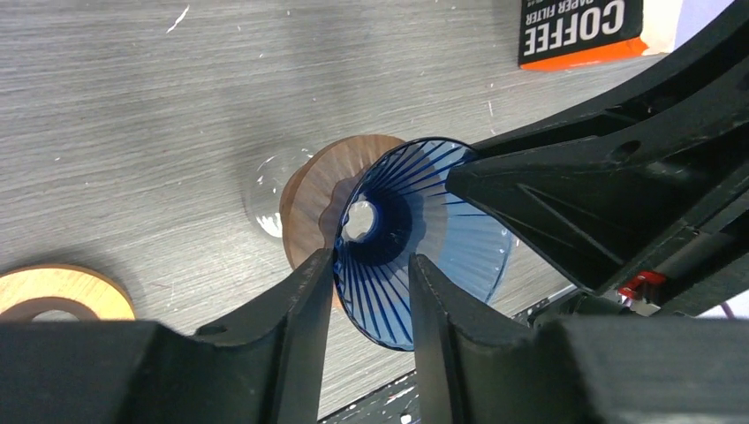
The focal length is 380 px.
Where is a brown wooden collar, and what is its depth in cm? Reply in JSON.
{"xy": [106, 296], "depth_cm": 25.8}
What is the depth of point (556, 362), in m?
0.04
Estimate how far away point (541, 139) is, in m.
0.16
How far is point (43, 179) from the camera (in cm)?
25.2
